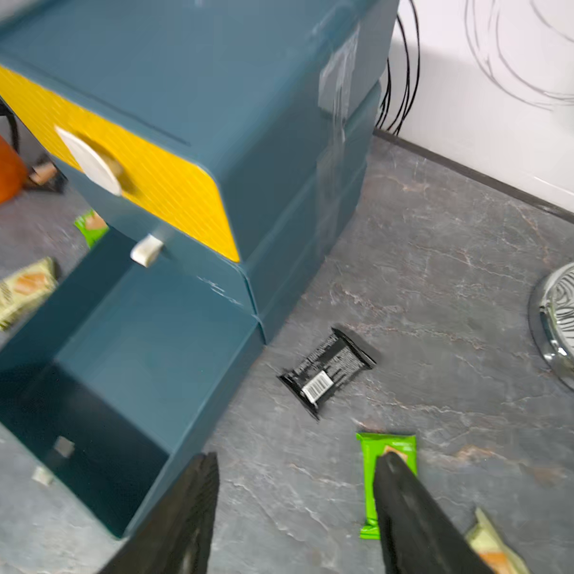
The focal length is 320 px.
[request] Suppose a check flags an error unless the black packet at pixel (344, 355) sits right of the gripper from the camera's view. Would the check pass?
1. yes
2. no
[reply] 1
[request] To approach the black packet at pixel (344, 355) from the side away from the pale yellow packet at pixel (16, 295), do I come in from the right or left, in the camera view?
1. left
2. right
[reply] 2
